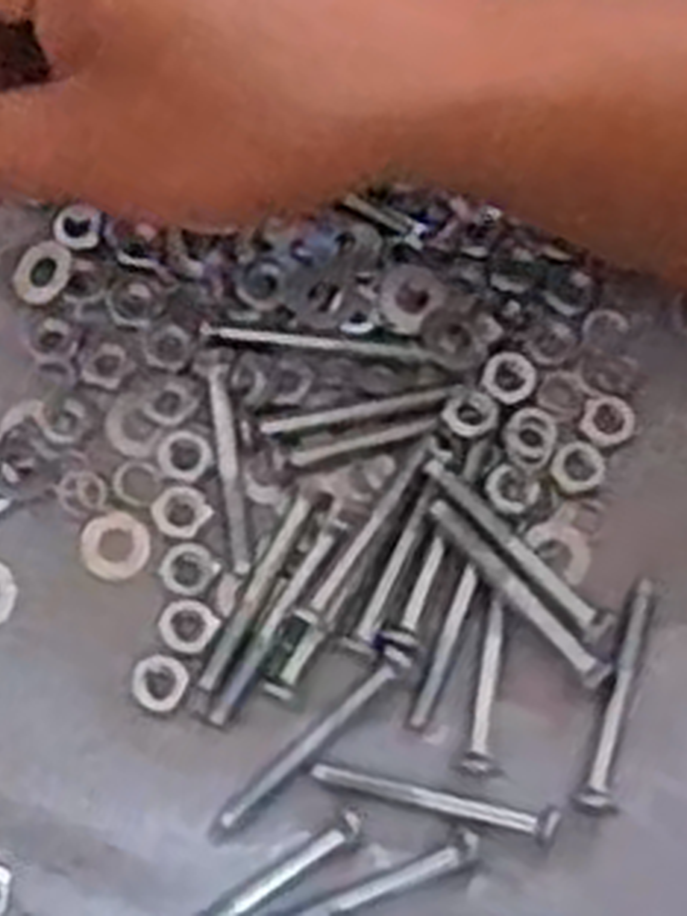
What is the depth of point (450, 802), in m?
0.372
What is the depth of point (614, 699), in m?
0.379
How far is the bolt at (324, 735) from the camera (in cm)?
37.7
